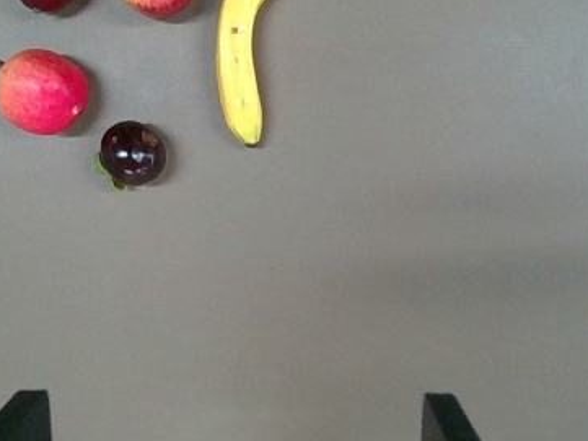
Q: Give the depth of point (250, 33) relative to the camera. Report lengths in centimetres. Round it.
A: 56 centimetres
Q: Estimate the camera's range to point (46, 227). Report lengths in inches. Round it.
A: 24 inches
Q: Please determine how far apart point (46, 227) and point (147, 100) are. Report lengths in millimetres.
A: 163 millimetres
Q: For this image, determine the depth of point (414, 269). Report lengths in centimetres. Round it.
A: 64 centimetres
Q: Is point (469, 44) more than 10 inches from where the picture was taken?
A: Yes
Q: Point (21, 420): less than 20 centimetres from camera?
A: Yes
